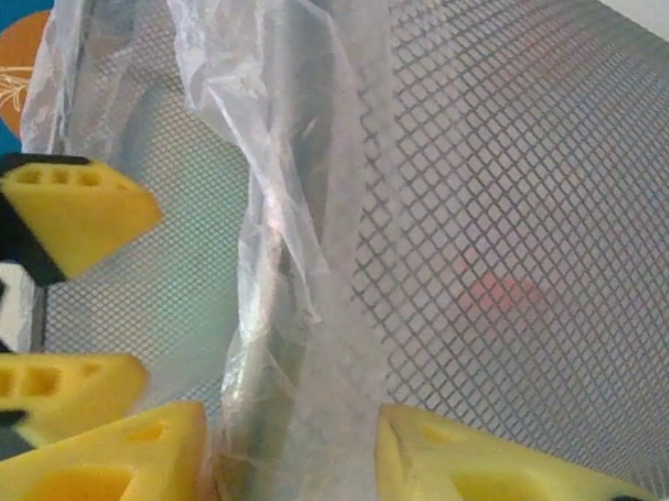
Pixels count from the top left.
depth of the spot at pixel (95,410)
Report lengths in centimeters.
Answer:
17.2
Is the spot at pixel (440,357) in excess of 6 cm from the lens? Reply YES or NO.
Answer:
YES
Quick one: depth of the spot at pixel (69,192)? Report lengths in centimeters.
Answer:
23.4
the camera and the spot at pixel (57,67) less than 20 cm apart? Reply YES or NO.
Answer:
NO
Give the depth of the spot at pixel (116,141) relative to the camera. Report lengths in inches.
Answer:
11.4
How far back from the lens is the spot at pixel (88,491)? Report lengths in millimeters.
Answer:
72
